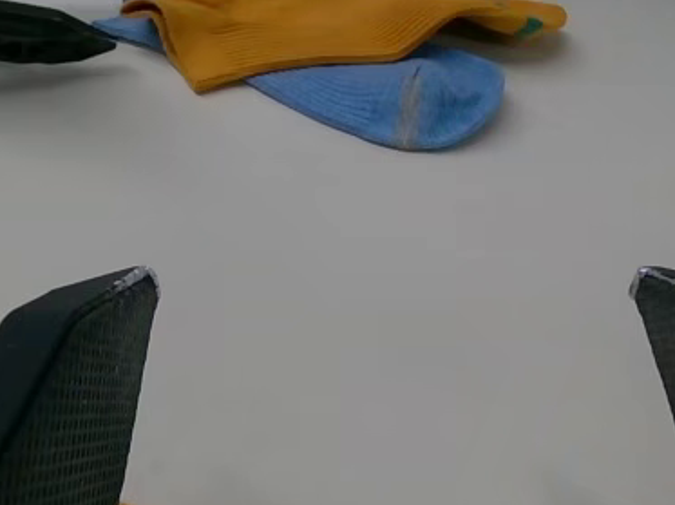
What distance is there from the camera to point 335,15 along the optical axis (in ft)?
1.111

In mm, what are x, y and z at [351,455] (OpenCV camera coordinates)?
(3, 50, 177)

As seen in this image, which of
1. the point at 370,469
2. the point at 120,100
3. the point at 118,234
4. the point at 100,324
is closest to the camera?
the point at 100,324

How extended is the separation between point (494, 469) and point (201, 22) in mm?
247

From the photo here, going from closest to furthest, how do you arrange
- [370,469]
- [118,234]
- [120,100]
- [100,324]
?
[100,324]
[370,469]
[118,234]
[120,100]

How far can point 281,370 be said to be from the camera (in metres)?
0.195

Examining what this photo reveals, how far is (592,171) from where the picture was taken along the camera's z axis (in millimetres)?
275

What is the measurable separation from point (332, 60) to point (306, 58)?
1.2 cm

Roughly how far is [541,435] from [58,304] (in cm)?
14.0

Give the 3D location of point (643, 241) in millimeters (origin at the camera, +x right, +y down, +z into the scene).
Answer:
(107, -4, 245)

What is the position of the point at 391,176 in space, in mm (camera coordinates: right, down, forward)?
(20, -29, 267)

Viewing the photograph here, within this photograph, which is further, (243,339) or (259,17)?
(259,17)

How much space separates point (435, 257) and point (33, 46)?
197 millimetres

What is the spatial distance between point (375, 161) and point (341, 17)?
0.101m

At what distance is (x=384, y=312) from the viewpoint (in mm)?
213

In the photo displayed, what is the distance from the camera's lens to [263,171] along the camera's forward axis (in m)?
0.265

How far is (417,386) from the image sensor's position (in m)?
0.194

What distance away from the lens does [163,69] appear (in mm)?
322

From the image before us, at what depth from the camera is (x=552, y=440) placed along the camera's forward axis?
18.2 cm

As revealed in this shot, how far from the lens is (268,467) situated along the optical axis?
0.173m

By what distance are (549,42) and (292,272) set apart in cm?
22.0

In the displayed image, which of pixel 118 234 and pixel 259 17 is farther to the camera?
pixel 259 17
